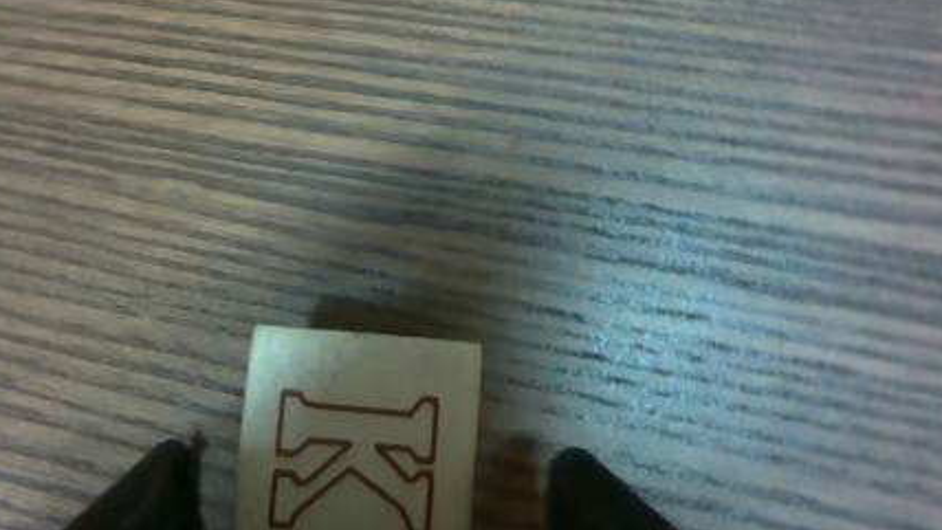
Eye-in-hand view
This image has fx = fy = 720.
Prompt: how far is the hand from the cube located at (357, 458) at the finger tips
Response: 5 millimetres

